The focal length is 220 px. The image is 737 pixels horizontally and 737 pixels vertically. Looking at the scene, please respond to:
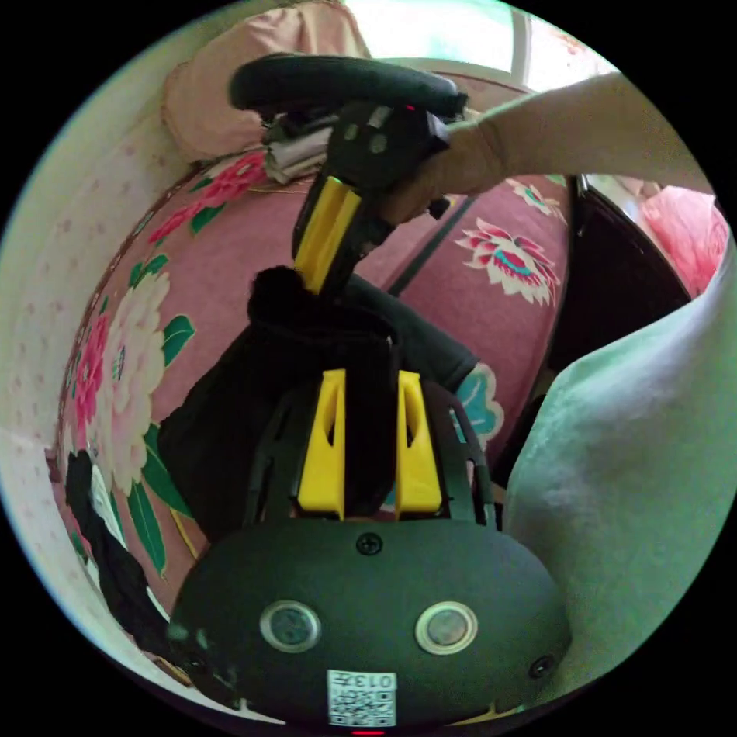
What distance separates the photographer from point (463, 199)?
0.296m

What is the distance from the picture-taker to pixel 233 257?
32.9 centimetres

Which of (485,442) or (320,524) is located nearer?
(320,524)

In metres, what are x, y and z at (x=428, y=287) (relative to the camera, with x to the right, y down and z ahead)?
(0.074, -0.100, 0.254)

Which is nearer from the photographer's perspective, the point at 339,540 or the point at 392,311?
the point at 339,540

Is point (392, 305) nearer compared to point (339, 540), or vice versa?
point (339, 540)

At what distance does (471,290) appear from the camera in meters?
0.249

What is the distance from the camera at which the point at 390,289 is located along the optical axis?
10.15 inches

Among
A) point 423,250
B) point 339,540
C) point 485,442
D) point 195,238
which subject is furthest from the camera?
point 195,238

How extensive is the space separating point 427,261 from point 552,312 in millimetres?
192

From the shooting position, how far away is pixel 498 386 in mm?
218

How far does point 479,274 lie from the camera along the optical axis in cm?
25.4

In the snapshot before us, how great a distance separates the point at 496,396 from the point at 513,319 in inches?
4.08

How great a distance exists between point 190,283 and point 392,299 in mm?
406

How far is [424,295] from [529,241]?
0.765 ft

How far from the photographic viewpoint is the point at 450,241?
0.272 meters

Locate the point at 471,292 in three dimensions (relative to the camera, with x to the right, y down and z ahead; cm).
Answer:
(12.9, -9.7, 24.8)

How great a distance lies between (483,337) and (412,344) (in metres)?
0.094

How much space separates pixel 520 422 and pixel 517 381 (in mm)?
48

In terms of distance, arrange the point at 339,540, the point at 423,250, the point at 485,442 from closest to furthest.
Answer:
the point at 339,540, the point at 485,442, the point at 423,250

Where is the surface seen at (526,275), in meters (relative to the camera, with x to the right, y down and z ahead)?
(0.227, -0.137, 0.251)

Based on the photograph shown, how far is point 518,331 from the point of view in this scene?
0.761ft

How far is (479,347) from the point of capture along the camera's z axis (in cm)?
23.0
